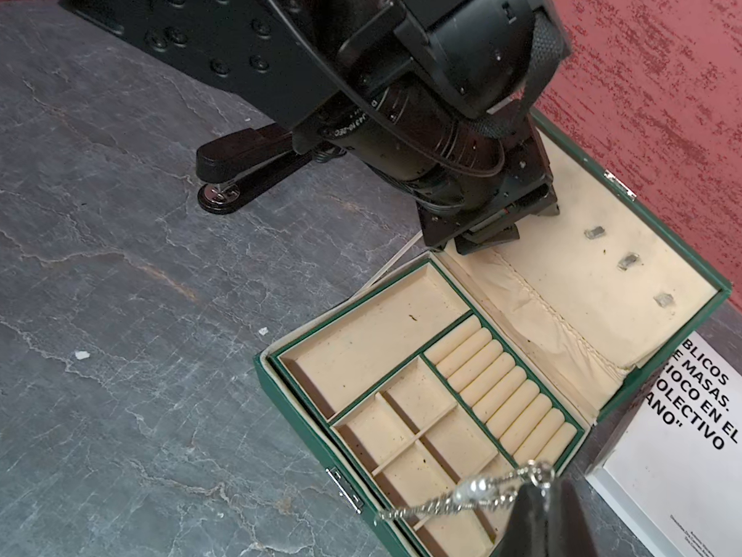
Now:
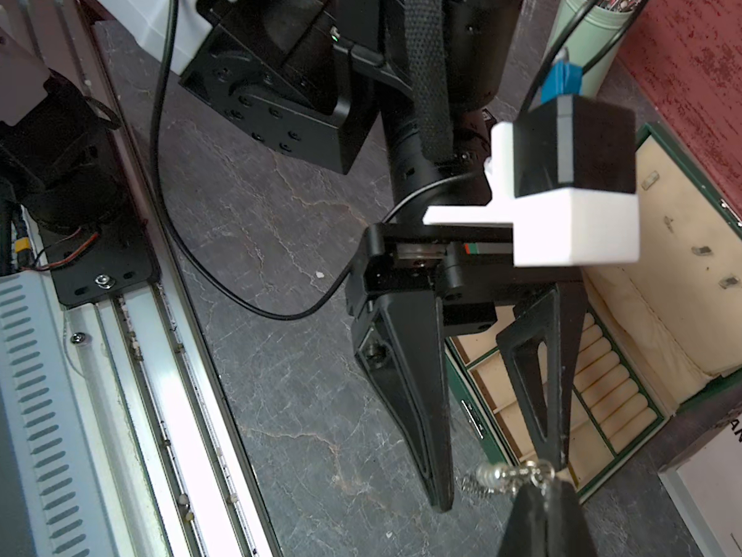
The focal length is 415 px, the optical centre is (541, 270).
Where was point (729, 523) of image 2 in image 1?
[666, 505]
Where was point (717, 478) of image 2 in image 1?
[645, 460]
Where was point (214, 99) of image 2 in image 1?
moved
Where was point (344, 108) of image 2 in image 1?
moved
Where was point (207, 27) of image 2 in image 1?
moved
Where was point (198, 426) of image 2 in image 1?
out of view
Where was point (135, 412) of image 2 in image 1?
out of view
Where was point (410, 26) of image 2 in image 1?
moved
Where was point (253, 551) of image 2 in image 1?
out of view
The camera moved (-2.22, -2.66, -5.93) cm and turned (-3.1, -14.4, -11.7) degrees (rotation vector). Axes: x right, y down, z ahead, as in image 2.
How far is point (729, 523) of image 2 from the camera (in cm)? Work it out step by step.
Match in image 1: (666, 505)
Lens distortion: small, but non-square pixels can throw off triangulation
Depth ~ 42.2 cm
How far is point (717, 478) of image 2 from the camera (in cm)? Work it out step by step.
Match in image 1: (645, 460)
Lens distortion: small, but non-square pixels can throw off triangulation
Depth ~ 44.0 cm
